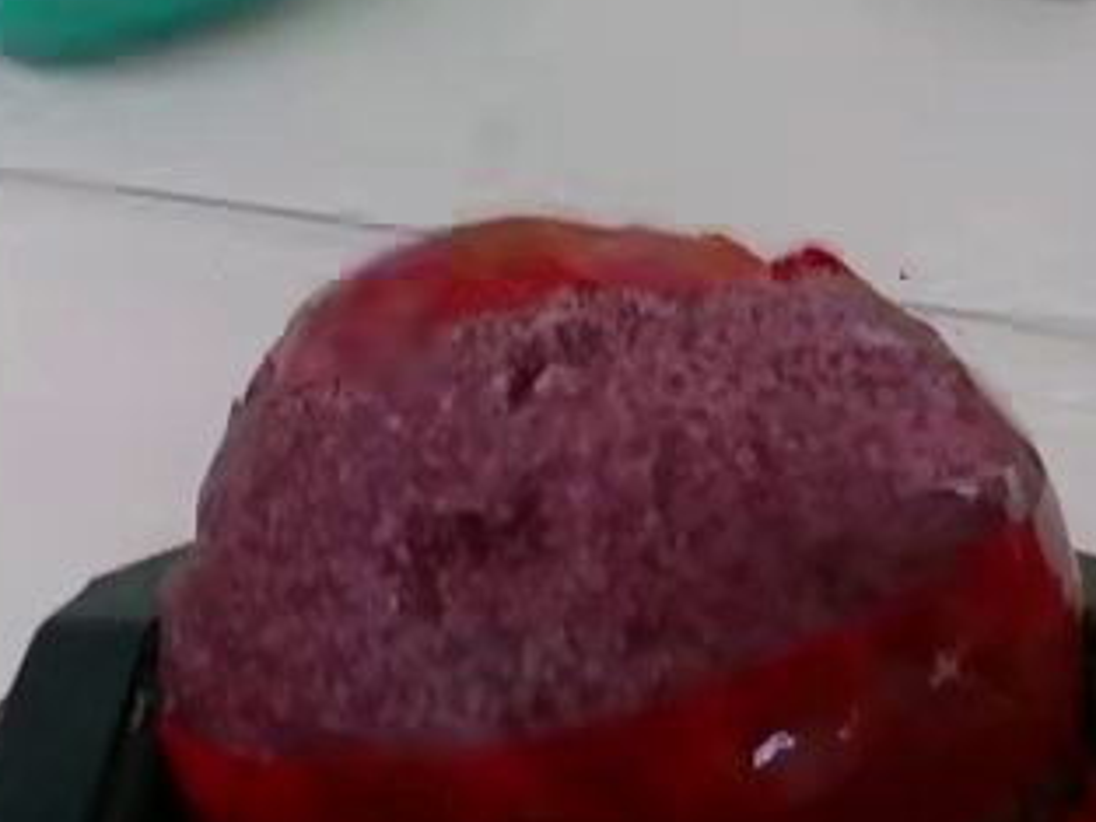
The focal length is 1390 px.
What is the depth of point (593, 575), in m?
0.063
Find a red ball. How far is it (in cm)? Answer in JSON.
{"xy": [628, 606], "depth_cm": 6.3}
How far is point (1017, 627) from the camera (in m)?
0.067
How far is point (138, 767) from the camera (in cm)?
6.9
